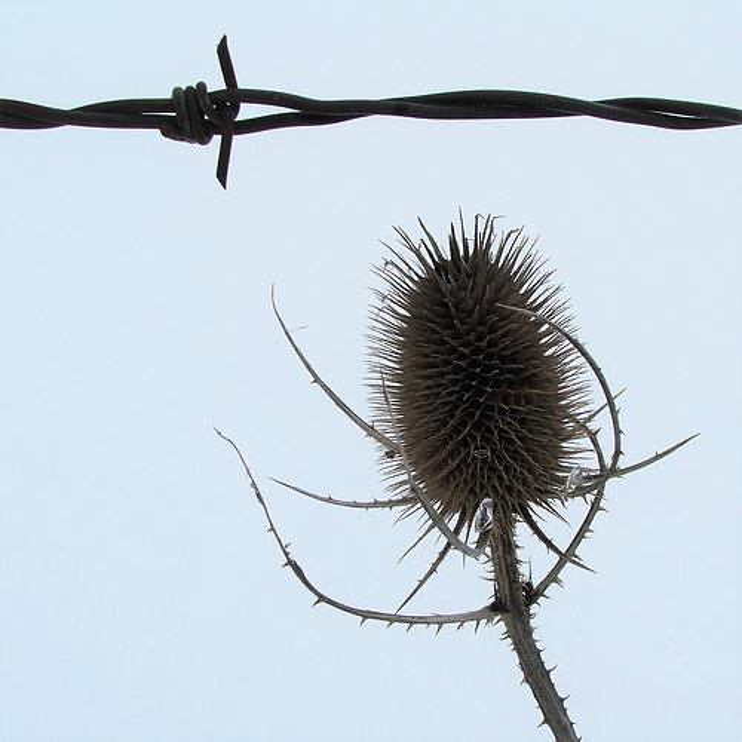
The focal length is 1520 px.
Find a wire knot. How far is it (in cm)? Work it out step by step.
Pixel: (207, 115)
Opposite edges: (221, 184), (224, 36)
Apparent size = sqrt((224 - 221)^2 + (184 - 36)^2) = 148 px
Actual size ≈ 3.2 cm
Depth = focal length * actual size / apparent size = 1520 * 3.2 / 148 = 32.9 cm
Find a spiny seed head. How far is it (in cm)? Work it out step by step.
Pixel: (475, 374)
Opposite edges: (451, 226), (499, 511)
Apparent size = sqrt((499 - 451)^2 + (511 - 226)^2) = 289 px
Actual size ≈ 7.0 cm
Depth = focal length * actual size / apparent size = 1520 * 7.0 / 289 = 36.8 cm
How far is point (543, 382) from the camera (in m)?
0.37
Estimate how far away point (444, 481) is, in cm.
37.3
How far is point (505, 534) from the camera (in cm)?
36.6
